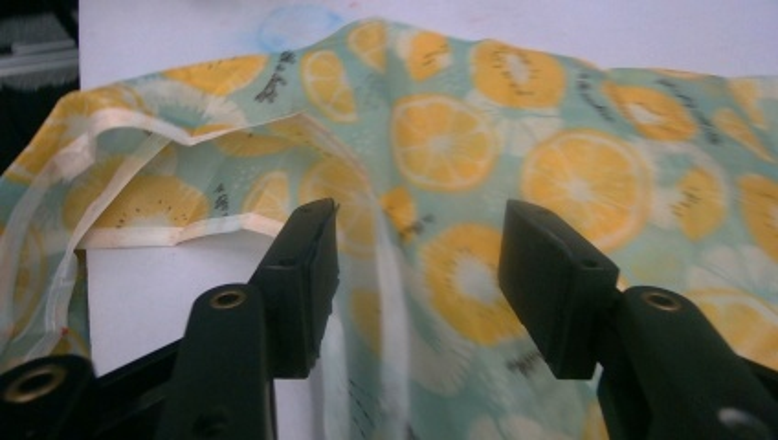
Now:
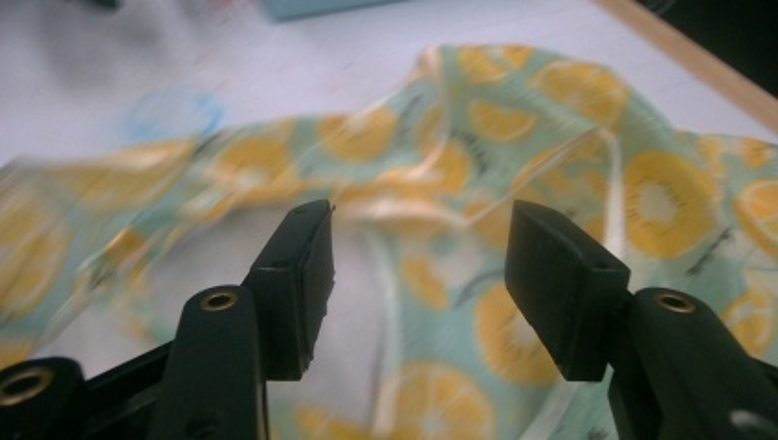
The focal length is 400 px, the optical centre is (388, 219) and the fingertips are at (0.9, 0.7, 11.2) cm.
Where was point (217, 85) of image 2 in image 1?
[348, 4]
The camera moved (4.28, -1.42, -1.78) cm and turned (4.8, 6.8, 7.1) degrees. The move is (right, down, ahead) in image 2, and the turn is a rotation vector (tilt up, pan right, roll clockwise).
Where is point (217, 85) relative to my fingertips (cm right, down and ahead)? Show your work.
In image 1: (348, 4)
Lens distortion: small
Without the rotation = (348, 4) rotated by (-4.8, -6.8, -7.1) degrees = (278, 50)
Shift in x = 278 - 217 = 61 px
Pixels from centre = 278 - 388 = -110 px
Depth = (focal length * move right - pixels from centre * move ahead) / shift = (400 * 4.28 - (-110) * (-1.78)) / 61 = (1712 - 195.8) / 61 = 1516.2 / 61 = 24.9 cm
Right of the camera = (x - centre x) * depth / focal length = (217 - 388) * 24.9 / 400 = -10.6 cm
Down from the camera = (y - centre y) * depth / focal length = (85 - 219) * 24.9 / 400 = -8.3 cm
From the fingertips = (right, down, depth) - fingertips = (-10.6, -8.3, 24.9) - (0.9, 0.7, 11.2) = (-11.5, -9.0, 13.7) cm
Would closing now pinch that exact spot? no
